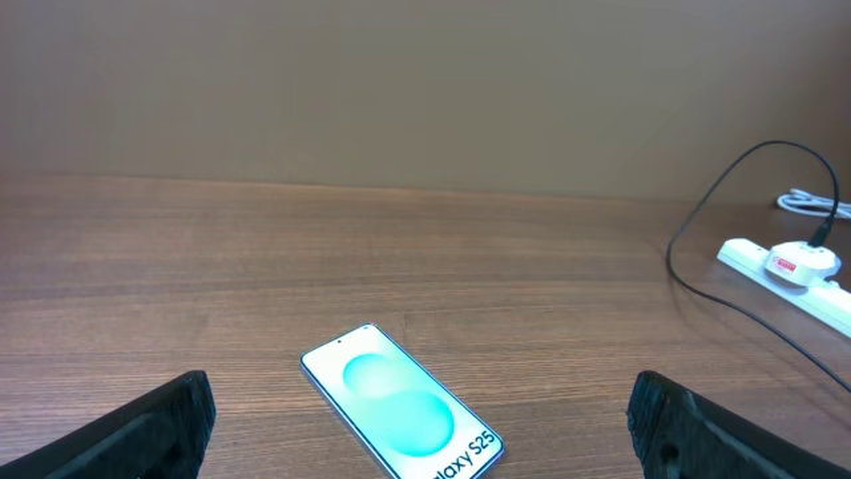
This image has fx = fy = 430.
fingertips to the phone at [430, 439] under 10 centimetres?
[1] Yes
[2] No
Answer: [2]
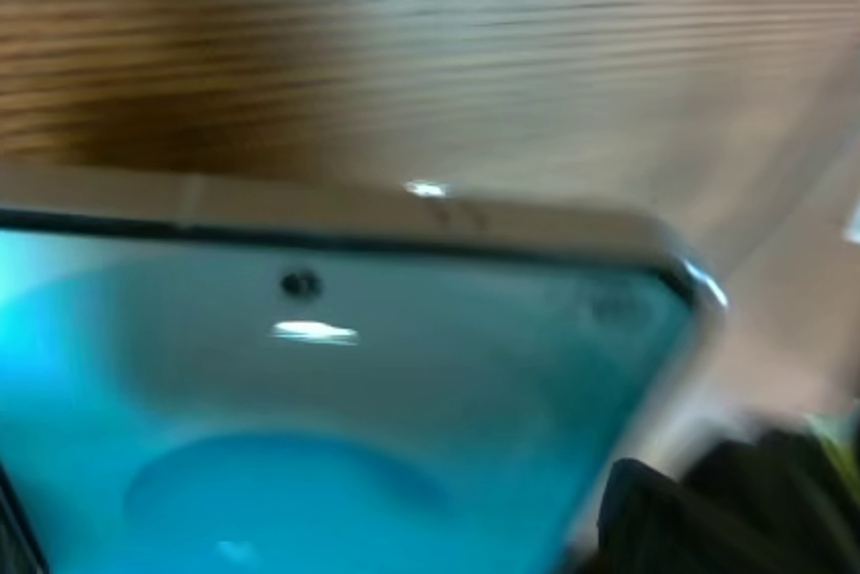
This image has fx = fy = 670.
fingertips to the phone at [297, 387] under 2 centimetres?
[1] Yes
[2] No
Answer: [2]
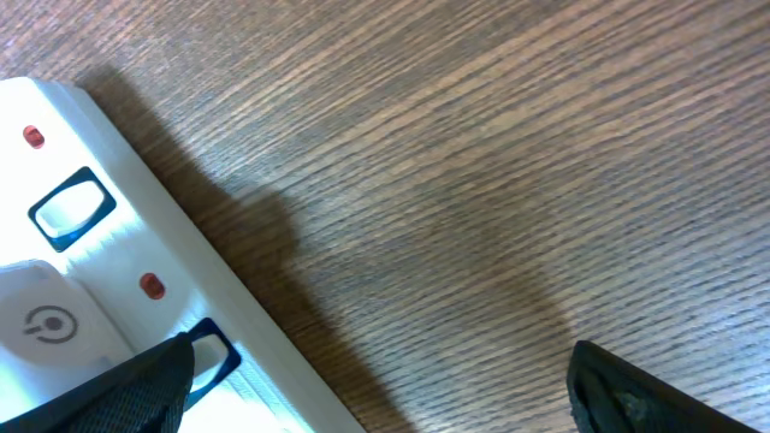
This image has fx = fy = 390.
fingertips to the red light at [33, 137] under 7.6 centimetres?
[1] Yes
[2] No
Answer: [2]
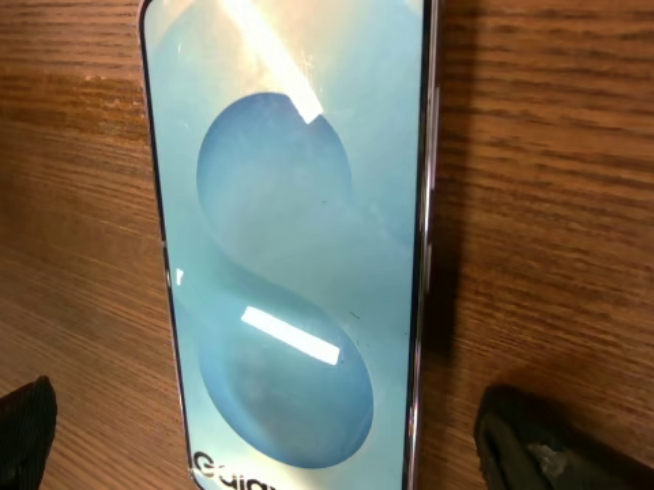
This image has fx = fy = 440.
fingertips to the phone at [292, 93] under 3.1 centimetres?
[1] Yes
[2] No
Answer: [2]
